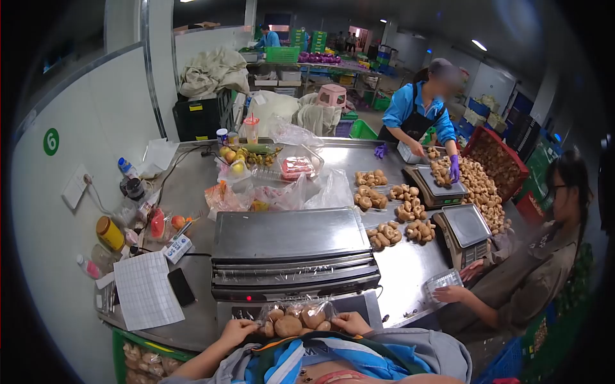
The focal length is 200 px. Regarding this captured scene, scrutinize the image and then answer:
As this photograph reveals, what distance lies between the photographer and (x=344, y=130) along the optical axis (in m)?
2.311

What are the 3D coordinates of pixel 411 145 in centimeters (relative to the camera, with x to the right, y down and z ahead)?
(63.6, -26.7, 116.0)

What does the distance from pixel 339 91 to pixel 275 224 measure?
1897 mm

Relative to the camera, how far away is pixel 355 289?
1.742 feet

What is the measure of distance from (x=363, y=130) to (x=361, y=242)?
2800mm

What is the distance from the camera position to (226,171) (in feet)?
3.066

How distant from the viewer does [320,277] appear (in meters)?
0.497

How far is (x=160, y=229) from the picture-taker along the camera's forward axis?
62.3cm

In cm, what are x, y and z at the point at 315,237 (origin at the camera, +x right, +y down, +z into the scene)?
(0.5, 15.8, 59.1)

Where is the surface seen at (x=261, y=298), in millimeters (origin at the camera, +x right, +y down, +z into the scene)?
(-150, 320, 480)

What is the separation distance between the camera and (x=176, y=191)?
87.0 centimetres

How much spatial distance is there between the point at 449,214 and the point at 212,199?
3.821ft

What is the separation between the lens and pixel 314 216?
65.0cm

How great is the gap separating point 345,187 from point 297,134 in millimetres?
441

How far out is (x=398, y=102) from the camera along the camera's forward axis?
1.156 meters

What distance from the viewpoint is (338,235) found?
0.612m

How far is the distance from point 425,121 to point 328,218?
110.5cm

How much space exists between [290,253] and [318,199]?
384 millimetres
